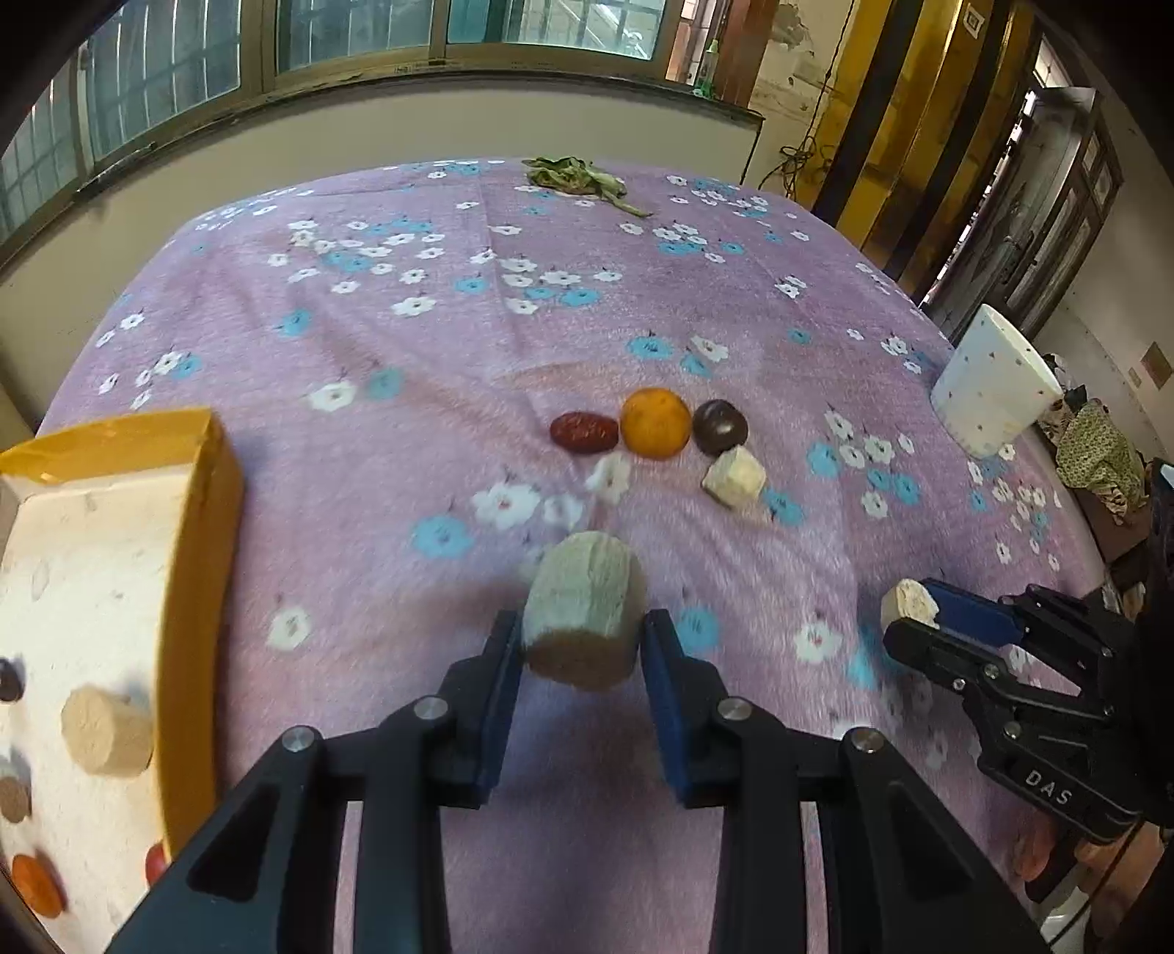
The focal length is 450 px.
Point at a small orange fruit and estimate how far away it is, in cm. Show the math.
Pixel: (654, 419)
Opposite edges: (620, 424), (691, 424)
Apparent span = 691 − 620 = 71 px
True span ≈ 3.1 cm
Distance = focal length × true span / apparent span = 450 × 3.1 / 71 = 19.6 cm
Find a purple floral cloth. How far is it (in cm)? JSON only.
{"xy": [385, 336], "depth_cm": 22.4}
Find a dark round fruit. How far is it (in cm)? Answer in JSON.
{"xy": [719, 425], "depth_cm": 19.9}
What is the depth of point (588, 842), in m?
0.12
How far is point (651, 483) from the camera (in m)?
0.19
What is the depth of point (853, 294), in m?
0.37
